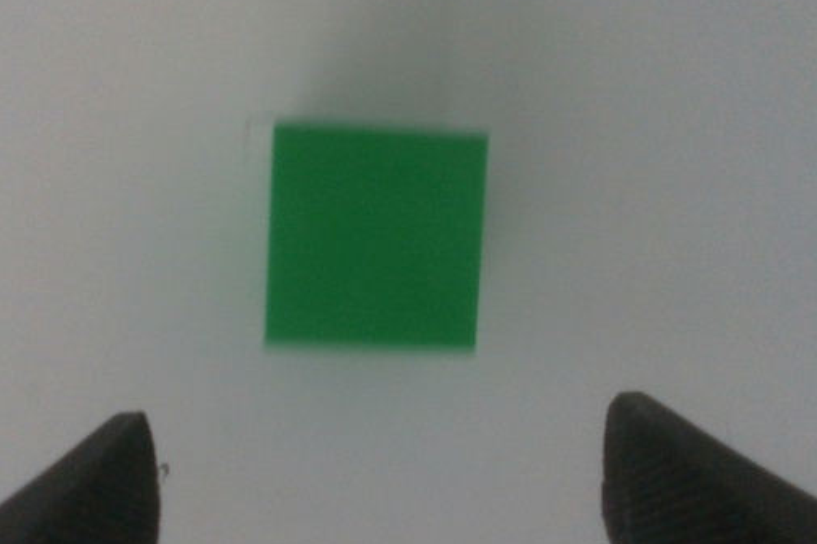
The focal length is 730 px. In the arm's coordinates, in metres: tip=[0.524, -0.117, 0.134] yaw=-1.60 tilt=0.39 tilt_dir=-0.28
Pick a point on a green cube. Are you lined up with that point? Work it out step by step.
Green cube: at (376, 237)
Where the gripper would land: (350, 371)
Error right in the image ≈ 0.004 m
Error up in the image ≈ 0.037 m
Image right, in the arm's axes = (cos(yaw), sin(yaw)) = (cos(-1.60), sin(-1.60)) = (-0.029, -1.000)
Image up, in the arm's axes = (-sin(yaw), cos(yaw)) = (1.000, -0.029)
Move = error right · image right + error up · image up = 0.004 · (-0.029, -1.000) + 0.037 · (1.000, -0.029) = (0.037, -0.005) m
Target = tip + move = (0.524, -0.117) + (0.037, -0.005) = (0.561, -0.122) m
Distance to move = √(0.037² + (-0.005)²) = 0.037 m
Lined up (within 0.02 m)? 0.037 ≥ 0.02, so no
